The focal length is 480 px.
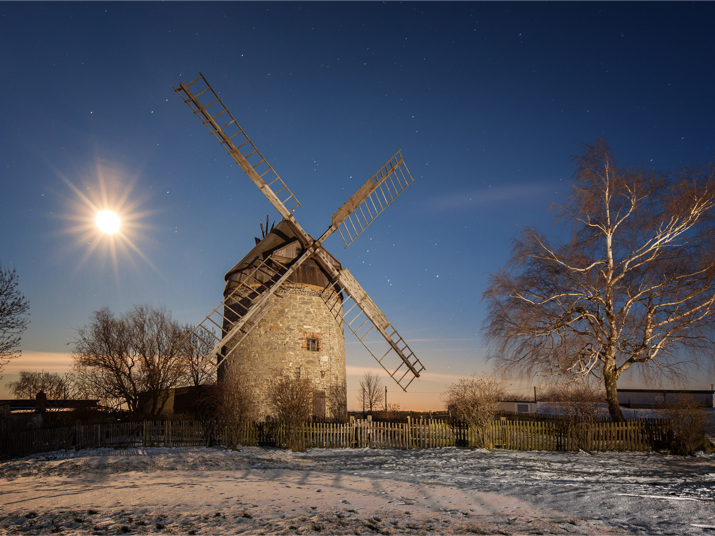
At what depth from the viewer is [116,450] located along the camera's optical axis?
17.7m

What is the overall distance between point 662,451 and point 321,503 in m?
13.5

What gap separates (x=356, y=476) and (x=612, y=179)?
14.3 metres

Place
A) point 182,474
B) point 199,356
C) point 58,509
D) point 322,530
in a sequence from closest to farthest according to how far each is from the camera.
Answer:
point 322,530, point 58,509, point 182,474, point 199,356

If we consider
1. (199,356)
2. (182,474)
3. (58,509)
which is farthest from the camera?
(199,356)

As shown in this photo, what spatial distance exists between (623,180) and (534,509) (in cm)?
1415

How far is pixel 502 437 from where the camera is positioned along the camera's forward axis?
53.8 feet

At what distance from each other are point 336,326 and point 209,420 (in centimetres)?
726

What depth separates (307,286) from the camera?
22271 millimetres

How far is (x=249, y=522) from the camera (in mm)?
7105

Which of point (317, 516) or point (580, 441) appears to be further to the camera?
point (580, 441)

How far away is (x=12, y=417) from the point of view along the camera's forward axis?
20.6 meters

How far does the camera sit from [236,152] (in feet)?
72.3

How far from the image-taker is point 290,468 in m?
12.6

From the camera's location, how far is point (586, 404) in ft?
52.8

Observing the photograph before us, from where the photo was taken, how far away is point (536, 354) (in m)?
17.8

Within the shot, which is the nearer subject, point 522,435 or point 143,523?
point 143,523

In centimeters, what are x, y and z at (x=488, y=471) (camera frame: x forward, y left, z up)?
(1163, -326, -503)

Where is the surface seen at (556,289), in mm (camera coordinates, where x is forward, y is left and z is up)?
(18022, -7686, -822)

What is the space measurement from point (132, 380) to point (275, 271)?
10.8 metres

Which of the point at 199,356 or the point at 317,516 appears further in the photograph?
the point at 199,356

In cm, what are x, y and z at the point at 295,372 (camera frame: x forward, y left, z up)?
(2099, 268, -456)

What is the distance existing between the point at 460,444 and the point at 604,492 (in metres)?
8.42
